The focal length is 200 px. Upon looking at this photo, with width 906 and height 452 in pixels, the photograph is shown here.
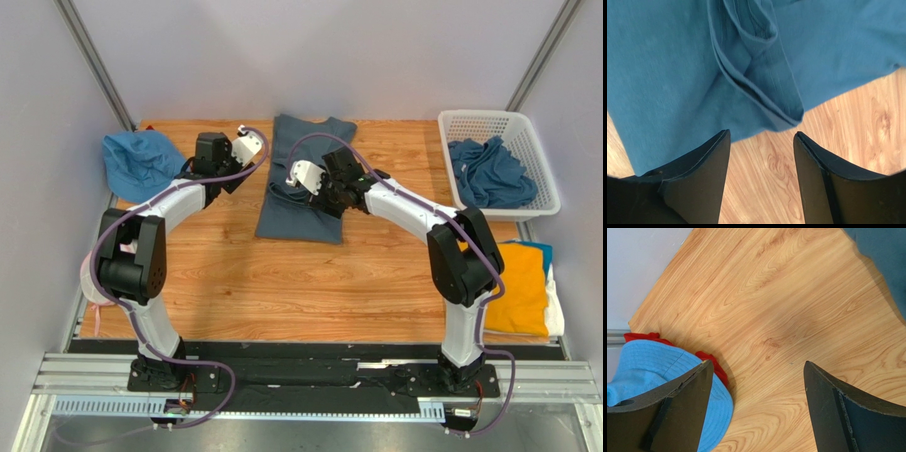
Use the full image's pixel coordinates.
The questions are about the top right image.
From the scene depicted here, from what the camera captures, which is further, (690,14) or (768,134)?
(768,134)

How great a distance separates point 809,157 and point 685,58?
5.49 inches

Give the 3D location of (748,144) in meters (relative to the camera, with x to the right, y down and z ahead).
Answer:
(-0.009, 0.037, 0.234)

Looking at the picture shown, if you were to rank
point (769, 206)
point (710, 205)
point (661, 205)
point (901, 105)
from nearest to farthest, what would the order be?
point (661, 205), point (710, 205), point (769, 206), point (901, 105)

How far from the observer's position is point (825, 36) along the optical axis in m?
0.230

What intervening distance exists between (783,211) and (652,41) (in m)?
0.265

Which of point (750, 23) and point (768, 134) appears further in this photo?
point (768, 134)

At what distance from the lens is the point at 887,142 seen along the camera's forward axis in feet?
1.079

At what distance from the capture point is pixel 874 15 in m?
0.245

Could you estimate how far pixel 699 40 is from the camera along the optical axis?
0.592ft

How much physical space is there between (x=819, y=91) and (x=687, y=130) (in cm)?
15.9

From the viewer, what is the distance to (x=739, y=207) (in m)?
0.255

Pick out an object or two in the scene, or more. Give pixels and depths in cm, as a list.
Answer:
- dark blue shirt [659, 69]: 17.5 cm

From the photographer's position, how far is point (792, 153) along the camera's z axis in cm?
26.2

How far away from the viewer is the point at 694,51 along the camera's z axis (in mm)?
180

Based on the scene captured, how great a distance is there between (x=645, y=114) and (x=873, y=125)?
30.6 centimetres

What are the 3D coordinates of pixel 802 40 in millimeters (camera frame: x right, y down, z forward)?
(51, -79, 221)

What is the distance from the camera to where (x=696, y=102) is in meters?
0.193
